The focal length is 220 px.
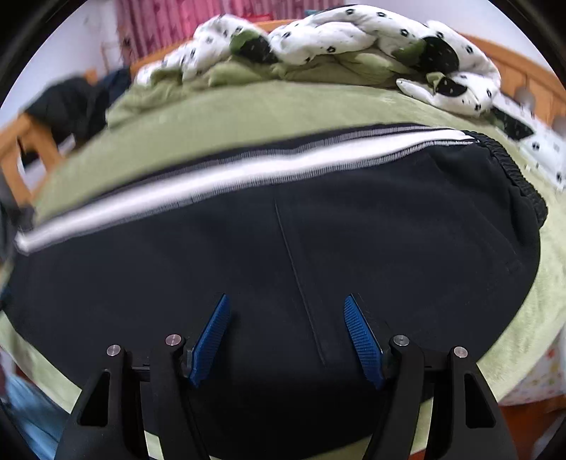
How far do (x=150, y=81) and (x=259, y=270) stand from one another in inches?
34.88

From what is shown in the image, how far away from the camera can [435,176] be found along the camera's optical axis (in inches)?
6.68

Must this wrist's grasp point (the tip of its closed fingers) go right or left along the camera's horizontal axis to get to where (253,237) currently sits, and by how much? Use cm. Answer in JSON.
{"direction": "left", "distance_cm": 2.7}

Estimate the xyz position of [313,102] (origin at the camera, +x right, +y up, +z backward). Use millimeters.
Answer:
(56, 294, -391)

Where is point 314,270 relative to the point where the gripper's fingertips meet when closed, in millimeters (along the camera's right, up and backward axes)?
(17, 17, -12)

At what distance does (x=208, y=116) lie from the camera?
1.312ft

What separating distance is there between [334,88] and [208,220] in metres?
0.520

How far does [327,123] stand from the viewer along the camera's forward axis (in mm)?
313

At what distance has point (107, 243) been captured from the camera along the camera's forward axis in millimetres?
184

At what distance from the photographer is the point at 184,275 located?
0.153 m

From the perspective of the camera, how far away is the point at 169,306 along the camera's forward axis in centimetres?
13.9

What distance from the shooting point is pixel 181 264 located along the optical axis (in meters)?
0.159

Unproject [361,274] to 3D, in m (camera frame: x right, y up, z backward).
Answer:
(0.048, -0.021, -0.134)

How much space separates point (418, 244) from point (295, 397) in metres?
0.128

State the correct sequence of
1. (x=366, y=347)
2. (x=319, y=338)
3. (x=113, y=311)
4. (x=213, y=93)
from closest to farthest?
(x=366, y=347), (x=319, y=338), (x=113, y=311), (x=213, y=93)

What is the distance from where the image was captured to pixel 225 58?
538 mm

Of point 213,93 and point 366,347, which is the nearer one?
point 366,347

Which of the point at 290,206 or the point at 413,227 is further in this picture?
the point at 290,206

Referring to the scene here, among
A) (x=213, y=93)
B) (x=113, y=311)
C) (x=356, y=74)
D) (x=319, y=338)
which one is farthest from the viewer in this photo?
(x=213, y=93)

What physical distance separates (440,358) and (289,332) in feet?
0.271

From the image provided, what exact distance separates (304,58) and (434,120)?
1.317ft

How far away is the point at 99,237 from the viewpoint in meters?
0.191

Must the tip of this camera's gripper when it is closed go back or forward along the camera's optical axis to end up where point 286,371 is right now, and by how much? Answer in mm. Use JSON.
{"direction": "back", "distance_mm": 26}

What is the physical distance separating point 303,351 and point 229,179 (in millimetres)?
170

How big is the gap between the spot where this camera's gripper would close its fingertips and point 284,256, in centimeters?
3.5

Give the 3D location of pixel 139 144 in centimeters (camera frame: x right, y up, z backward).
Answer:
(-34.3, 22.4, -38.3)

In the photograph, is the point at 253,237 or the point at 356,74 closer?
the point at 253,237
